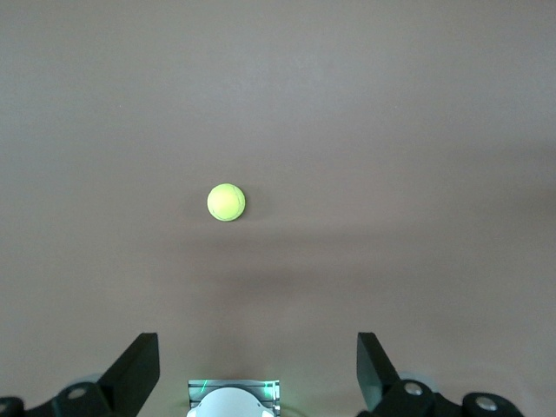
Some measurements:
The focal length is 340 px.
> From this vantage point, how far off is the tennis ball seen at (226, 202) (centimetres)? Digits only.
58.3
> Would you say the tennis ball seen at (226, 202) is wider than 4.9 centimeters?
yep
